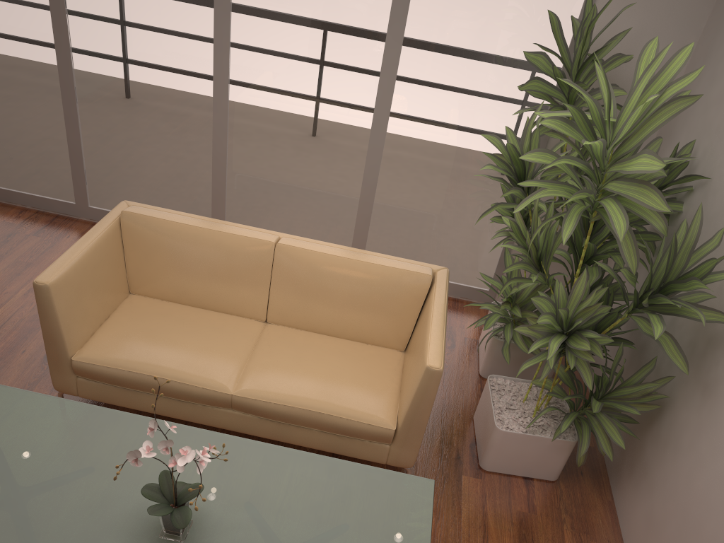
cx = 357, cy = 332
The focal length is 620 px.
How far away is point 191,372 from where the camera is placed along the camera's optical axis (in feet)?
9.43

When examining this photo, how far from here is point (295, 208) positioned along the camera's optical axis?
4309 mm

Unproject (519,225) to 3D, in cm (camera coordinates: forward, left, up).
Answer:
(266, -69, 46)

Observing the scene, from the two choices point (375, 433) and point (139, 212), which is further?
point (139, 212)

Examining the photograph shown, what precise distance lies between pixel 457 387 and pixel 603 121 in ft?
6.29

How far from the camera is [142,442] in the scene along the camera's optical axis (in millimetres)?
2335

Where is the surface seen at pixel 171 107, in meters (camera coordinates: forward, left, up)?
(4.03, 1.20, 1.45)

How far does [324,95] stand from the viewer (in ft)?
12.6

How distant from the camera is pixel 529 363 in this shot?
2.78m

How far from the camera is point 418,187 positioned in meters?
4.09

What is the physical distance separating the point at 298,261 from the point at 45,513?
63.3 inches

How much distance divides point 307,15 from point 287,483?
271 centimetres

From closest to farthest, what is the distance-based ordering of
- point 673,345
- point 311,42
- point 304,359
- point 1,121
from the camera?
point 673,345 → point 304,359 → point 311,42 → point 1,121

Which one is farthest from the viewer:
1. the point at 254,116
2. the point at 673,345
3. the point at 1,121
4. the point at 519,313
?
the point at 1,121

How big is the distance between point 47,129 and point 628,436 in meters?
4.12

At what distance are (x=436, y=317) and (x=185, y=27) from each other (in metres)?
2.40

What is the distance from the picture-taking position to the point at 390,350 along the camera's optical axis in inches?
129

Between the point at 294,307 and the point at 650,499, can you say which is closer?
the point at 650,499

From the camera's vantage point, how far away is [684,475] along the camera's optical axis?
259 centimetres

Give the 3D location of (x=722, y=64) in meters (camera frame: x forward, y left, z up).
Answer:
(3.04, -1.78, 1.30)

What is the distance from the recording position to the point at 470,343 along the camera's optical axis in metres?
4.12

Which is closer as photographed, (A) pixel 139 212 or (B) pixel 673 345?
(B) pixel 673 345

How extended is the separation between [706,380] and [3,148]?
4568 mm
